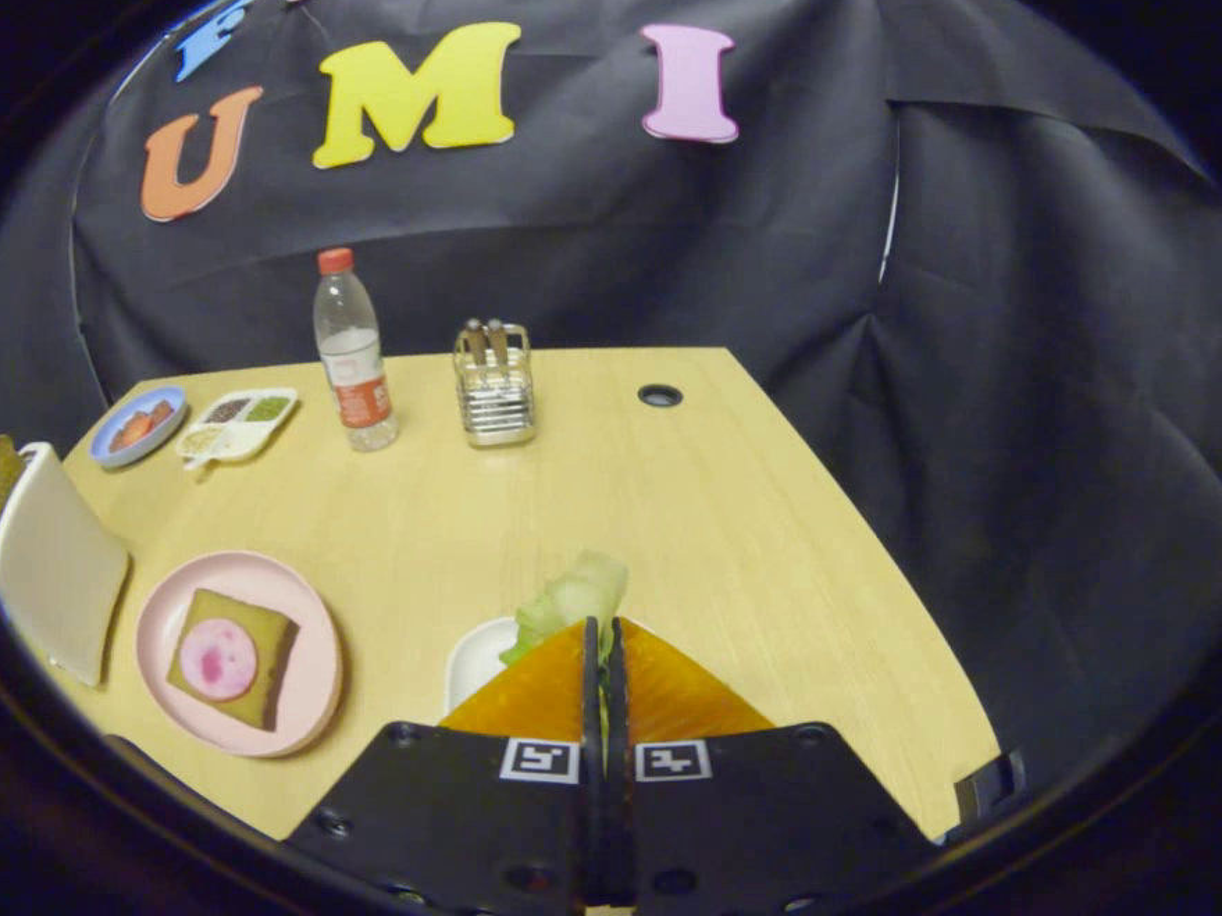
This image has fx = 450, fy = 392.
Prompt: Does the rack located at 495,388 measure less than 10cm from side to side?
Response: Yep

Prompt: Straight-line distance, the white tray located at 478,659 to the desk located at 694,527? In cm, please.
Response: 20.8

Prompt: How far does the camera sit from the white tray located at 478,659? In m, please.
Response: 0.236

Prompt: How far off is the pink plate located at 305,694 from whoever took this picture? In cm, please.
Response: 17.9

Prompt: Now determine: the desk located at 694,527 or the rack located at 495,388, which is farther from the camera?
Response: rack

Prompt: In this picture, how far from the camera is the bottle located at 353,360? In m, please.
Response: 0.366

